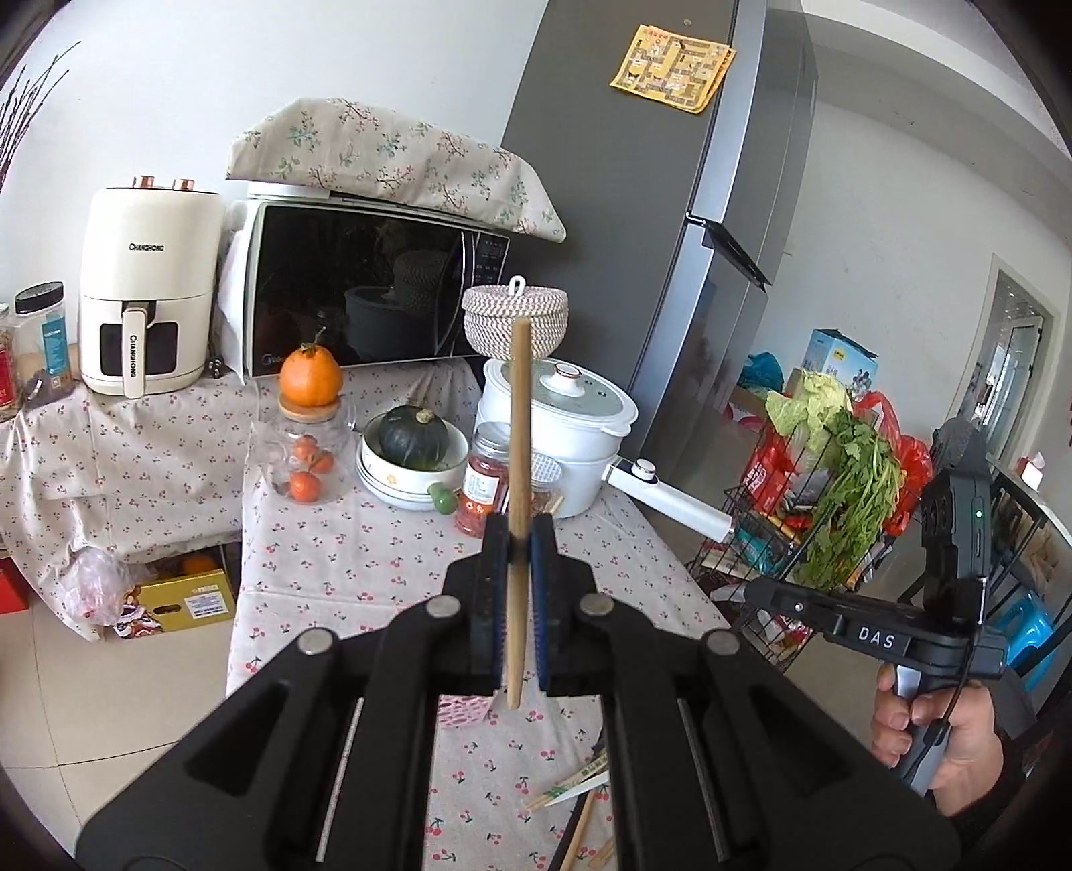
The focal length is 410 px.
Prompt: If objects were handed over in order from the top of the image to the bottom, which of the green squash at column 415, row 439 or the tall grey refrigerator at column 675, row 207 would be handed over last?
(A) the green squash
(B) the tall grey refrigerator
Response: A

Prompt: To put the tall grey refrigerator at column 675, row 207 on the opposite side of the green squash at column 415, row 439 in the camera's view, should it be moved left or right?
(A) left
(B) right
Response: A

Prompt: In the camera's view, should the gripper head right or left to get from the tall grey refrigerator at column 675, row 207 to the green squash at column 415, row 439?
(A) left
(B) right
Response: A

